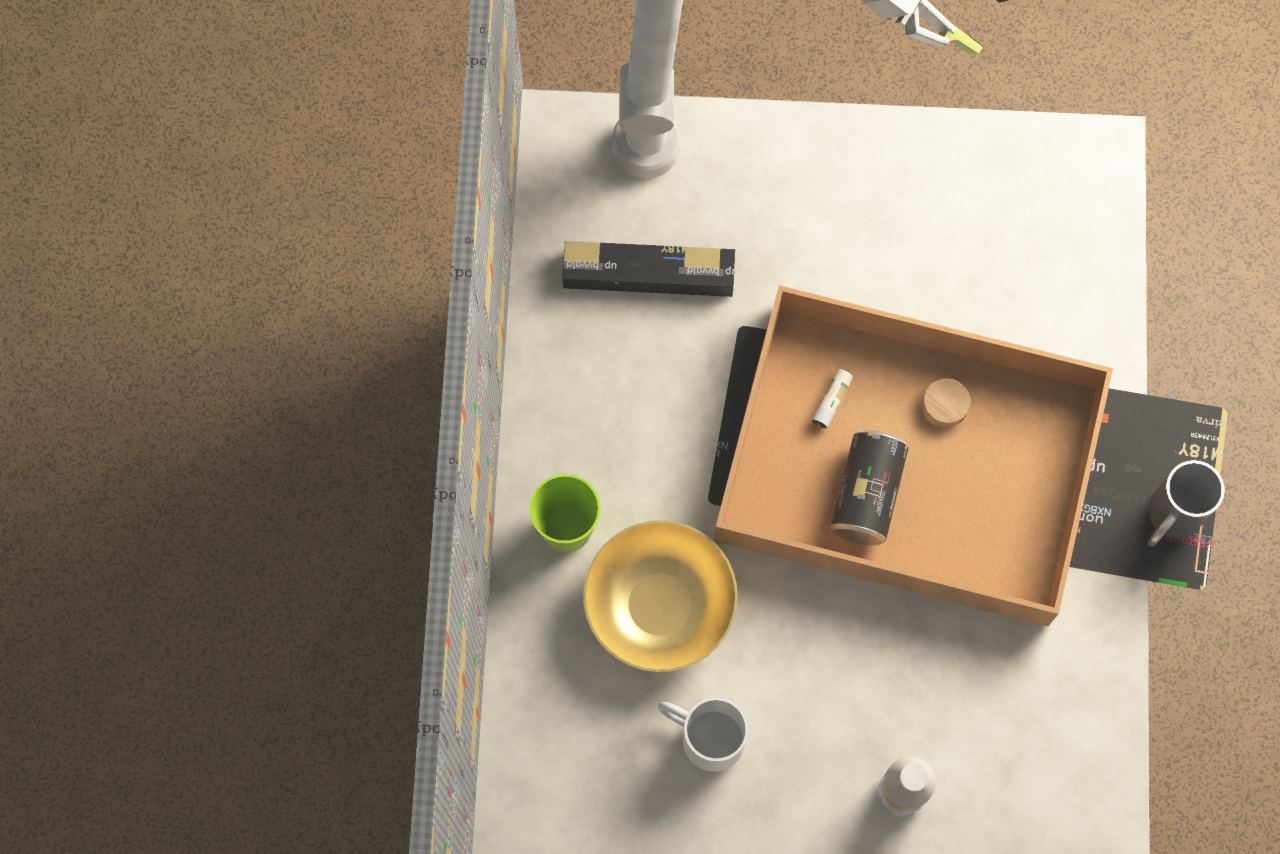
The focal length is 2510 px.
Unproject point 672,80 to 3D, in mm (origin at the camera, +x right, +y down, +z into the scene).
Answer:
(38, -402, 2909)

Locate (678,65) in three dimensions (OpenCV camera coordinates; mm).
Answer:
(60, -566, 3919)

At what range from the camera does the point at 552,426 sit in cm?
296.9

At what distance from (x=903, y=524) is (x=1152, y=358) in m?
1.00

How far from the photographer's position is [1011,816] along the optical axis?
2846 millimetres

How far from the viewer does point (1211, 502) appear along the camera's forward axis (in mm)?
2886

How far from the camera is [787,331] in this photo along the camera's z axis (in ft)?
9.83

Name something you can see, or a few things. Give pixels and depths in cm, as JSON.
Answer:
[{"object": "battery", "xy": [832, 398], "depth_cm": 295.3}, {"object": "bottle", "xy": [906, 786], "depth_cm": 272.7}]

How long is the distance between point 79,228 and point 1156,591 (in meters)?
1.72

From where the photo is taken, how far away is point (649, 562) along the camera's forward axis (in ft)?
9.57

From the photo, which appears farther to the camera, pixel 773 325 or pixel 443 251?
pixel 443 251

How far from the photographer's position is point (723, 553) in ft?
9.42

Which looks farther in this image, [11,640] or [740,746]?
[11,640]

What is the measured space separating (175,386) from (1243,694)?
165.0 cm

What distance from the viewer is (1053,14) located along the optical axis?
3942 mm

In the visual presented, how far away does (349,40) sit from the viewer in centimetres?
393.1

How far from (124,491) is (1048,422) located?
4.837 feet

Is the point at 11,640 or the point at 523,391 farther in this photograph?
the point at 11,640
